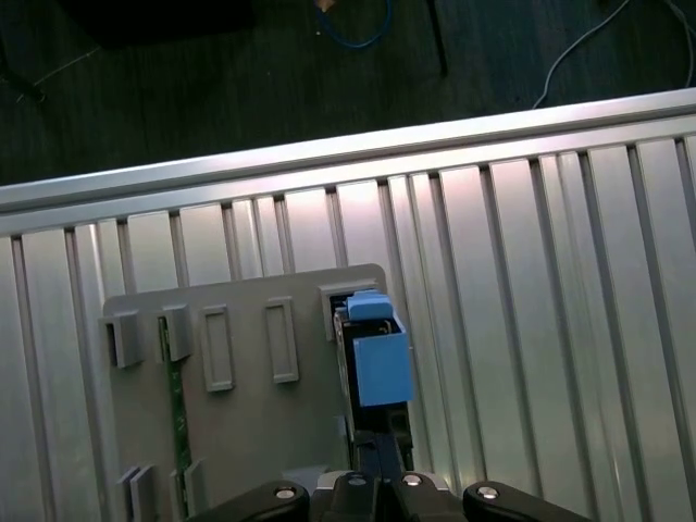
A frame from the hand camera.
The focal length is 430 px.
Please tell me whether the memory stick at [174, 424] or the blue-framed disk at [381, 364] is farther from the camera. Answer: The memory stick
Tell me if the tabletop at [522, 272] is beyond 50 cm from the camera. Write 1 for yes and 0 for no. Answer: 0
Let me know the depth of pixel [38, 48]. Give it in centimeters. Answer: 112 cm
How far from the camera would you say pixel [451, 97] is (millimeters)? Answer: 1152 mm
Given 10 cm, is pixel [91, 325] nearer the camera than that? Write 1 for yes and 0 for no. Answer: 0
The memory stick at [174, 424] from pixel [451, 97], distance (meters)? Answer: 1.11 m
